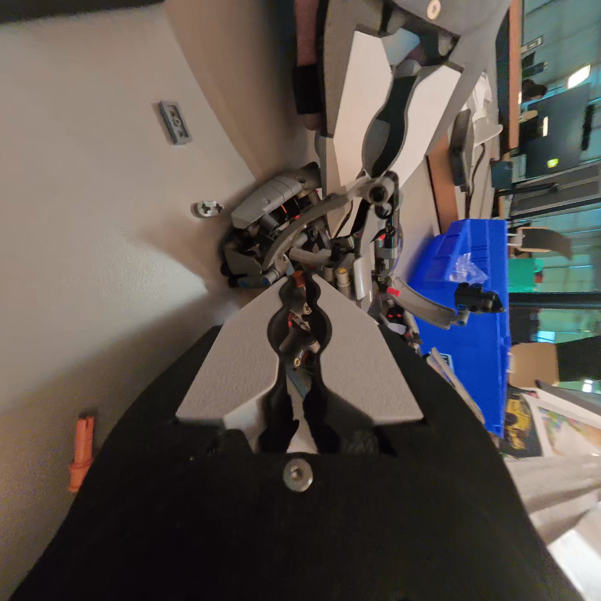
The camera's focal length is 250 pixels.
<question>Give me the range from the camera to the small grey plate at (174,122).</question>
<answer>about 4.5 inches</answer>
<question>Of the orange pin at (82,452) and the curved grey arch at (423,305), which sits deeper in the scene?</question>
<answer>the curved grey arch</answer>
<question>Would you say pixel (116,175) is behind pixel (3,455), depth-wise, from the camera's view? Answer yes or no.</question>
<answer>yes</answer>
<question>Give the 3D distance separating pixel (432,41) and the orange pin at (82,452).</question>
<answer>about 9.2 inches</answer>
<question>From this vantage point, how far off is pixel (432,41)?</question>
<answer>about 4.9 inches</answer>
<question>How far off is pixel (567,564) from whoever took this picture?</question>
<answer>about 5.4 inches</answer>
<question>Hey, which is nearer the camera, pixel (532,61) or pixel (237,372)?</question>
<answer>pixel (237,372)</answer>
